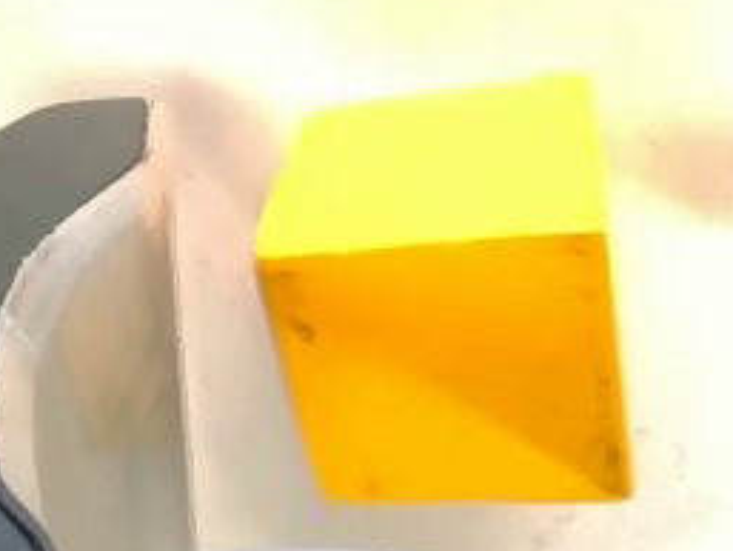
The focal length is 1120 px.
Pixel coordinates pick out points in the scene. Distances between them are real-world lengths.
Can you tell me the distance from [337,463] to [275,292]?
27 mm

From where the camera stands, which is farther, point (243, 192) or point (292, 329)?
point (243, 192)

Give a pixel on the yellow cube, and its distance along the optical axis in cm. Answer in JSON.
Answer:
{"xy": [454, 286], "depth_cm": 13.2}

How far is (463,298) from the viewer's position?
133mm

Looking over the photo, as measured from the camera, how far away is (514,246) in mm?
129

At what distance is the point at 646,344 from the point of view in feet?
0.594

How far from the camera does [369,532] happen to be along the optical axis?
21.3 centimetres

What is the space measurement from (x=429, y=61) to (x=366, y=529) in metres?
0.095

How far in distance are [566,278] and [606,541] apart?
0.298 ft

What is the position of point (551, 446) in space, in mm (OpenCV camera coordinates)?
(22, 21, 143)

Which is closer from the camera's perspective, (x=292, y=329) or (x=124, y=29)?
(x=292, y=329)

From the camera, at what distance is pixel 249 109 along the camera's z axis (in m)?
0.166

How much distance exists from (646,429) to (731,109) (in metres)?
0.057

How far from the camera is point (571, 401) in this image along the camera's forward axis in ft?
0.456

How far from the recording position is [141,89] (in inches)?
6.54

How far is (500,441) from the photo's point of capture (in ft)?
0.472

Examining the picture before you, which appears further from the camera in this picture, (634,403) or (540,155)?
(634,403)

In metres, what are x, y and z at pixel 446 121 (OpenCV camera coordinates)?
(0.010, -0.021, 0.153)
